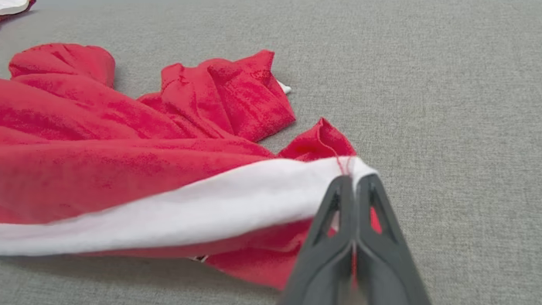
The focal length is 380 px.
**Question:** Work out how far the garment seen at <87, 159> is from the camera's viewpoint.
**Answer:** roughly 173 mm

**Question:** Which is closest to the camera between point <472, 132> and point <71, 60>?
**Answer:** point <472, 132>

**Question:** Please determine whether point <59, 136> is closer to the camera than point <523, 238>.
**Answer:** no

**Question:** Guess how far point <411, 166> is from the lens.
**Answer:** roughly 193 mm

**Question:** More than 99 mm between the camera and point <496, 53>?
**Answer:** yes

**Question:** How far is point <411, 166> from point <496, 53>?
**Answer:** roughly 124 mm

**Question:** distance point <472, 132> and the garment seen at <87, 159>
**Answer:** roughly 188 mm

